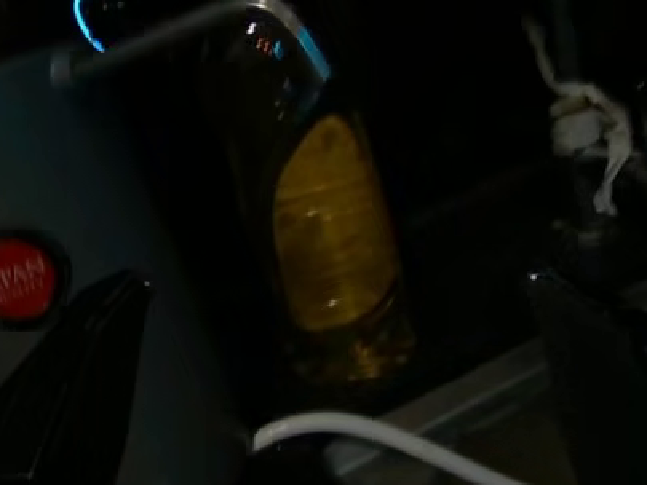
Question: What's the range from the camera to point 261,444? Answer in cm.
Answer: 36.7 cm or so.

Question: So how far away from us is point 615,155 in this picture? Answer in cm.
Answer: 42.1 cm.

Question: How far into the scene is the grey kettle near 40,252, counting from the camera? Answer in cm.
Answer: Around 25.4 cm.

